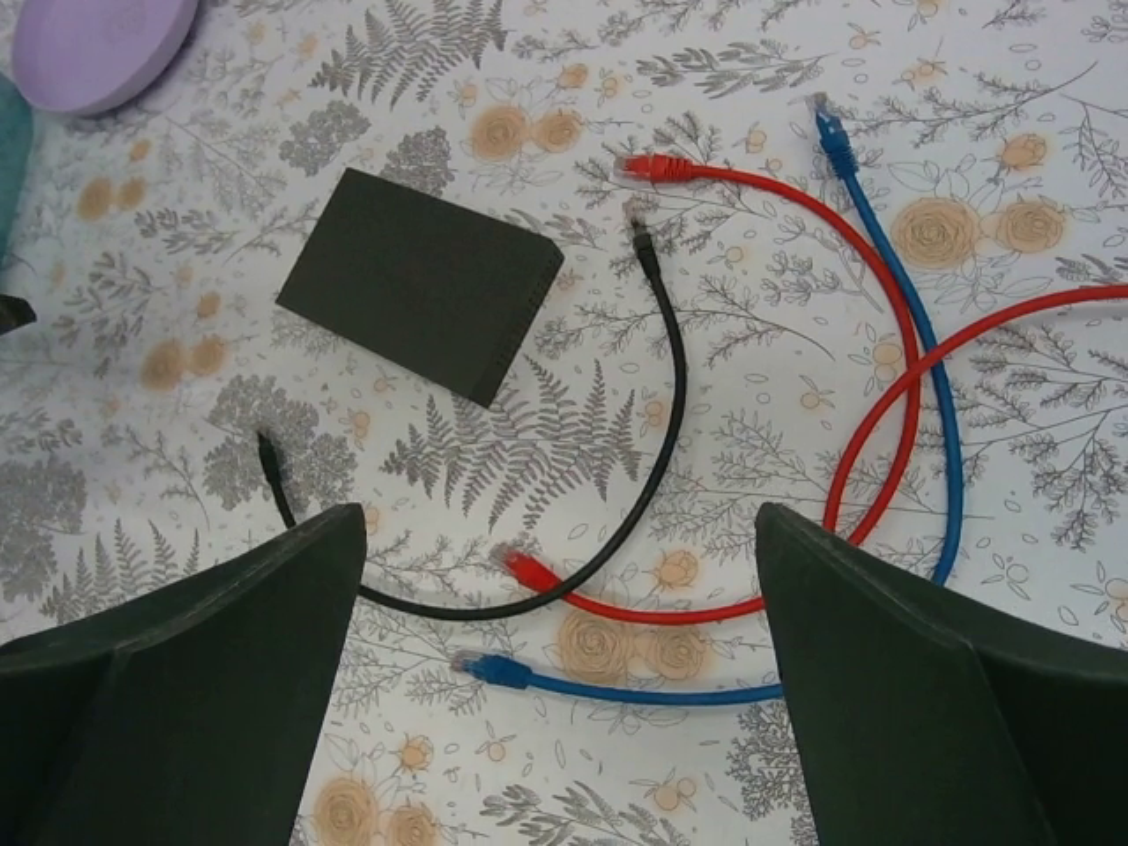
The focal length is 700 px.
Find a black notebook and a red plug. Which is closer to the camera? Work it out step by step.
Black notebook: pixel (432, 282), depth ≈ 40.0 cm
Red plug: pixel (534, 577), depth ≈ 36.0 cm
Compare the depths: 36.0 < 40.0
Closer: red plug
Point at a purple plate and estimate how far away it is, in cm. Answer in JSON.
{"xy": [83, 53], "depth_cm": 58.9}
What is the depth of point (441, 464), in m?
0.40
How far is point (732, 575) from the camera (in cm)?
33.7
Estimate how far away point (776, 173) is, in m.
0.37
